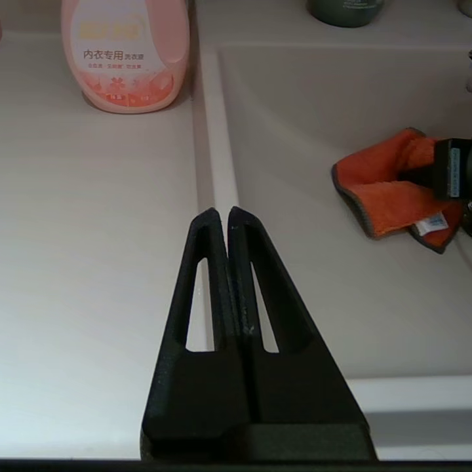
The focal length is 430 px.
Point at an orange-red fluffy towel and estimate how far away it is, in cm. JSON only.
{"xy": [393, 204], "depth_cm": 41.1}
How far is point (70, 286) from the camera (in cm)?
31.1
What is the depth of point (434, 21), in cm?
46.2
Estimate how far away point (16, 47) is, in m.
0.505
